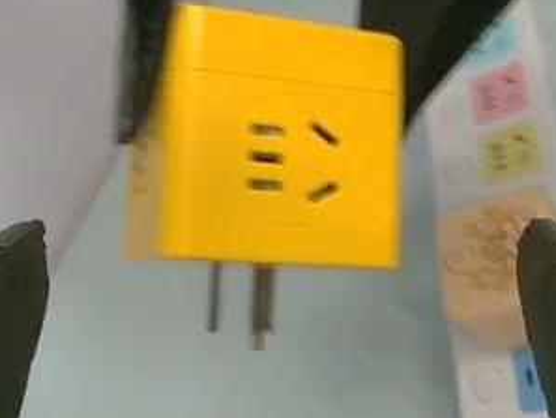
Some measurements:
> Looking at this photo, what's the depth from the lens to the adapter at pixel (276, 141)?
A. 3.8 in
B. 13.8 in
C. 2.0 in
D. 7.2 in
D
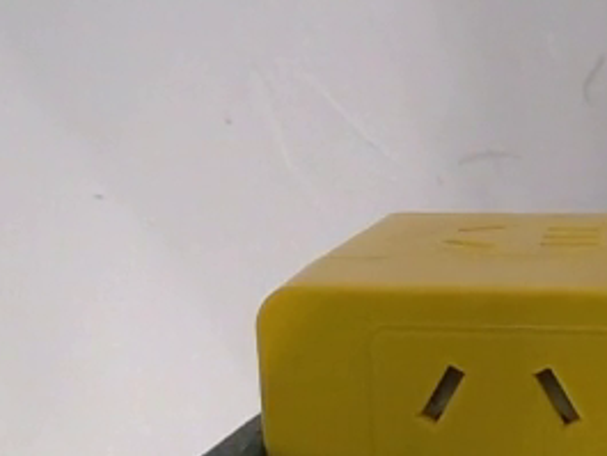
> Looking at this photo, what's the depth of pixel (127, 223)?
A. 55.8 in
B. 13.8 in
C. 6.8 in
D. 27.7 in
D
